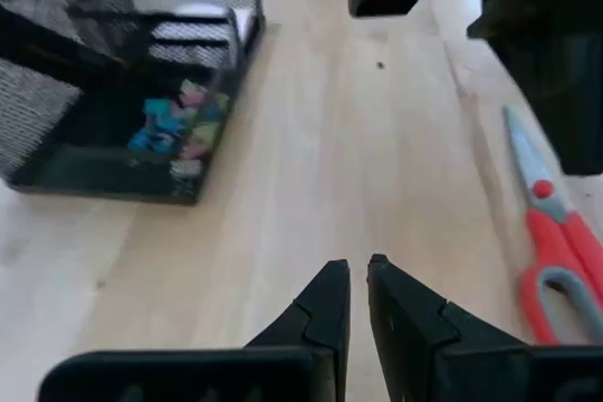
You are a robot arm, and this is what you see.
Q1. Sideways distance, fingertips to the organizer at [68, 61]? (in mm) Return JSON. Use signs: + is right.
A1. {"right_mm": -151}

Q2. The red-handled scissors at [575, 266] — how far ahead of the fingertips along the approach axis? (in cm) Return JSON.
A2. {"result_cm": 5.3}

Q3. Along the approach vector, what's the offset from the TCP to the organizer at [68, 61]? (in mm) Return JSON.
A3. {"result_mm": 117}

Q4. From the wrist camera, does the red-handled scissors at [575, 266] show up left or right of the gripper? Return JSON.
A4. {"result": "right"}

